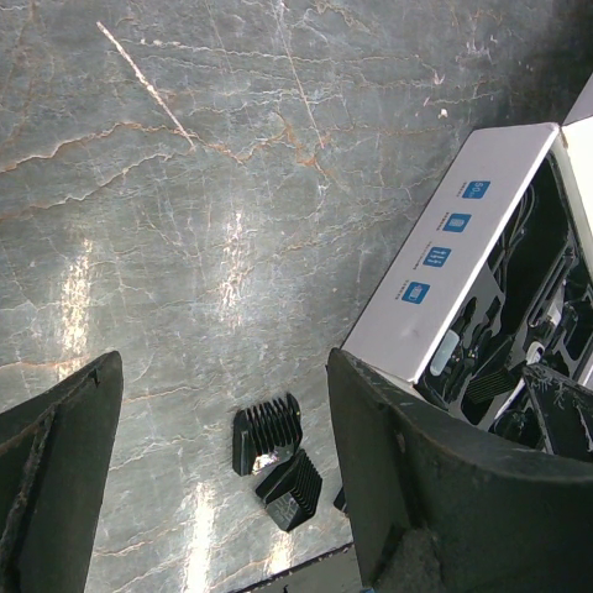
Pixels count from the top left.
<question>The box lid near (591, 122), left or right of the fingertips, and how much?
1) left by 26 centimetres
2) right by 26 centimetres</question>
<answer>2) right by 26 centimetres</answer>
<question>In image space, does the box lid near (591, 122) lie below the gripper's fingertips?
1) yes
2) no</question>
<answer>2) no</answer>
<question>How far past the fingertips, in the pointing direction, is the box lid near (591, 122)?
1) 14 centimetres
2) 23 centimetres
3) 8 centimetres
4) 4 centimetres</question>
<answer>2) 23 centimetres</answer>
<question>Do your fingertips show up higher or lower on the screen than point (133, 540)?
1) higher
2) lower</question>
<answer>1) higher</answer>
